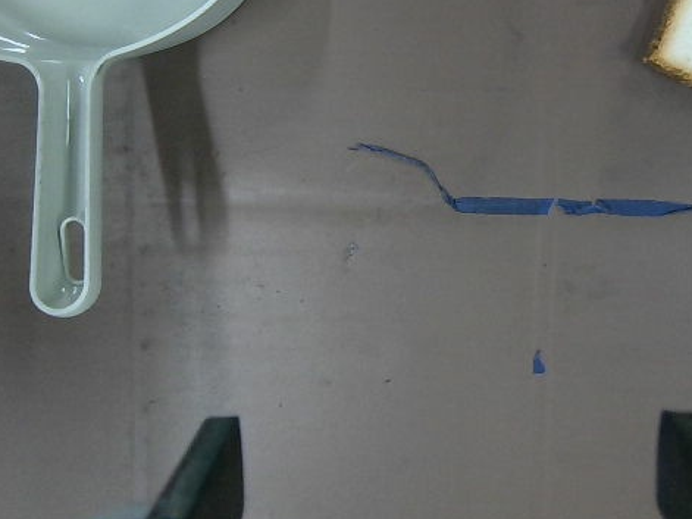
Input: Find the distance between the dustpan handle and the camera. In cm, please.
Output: 34.5 cm
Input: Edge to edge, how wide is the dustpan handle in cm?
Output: 3.1 cm
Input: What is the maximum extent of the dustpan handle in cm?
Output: 12.8 cm
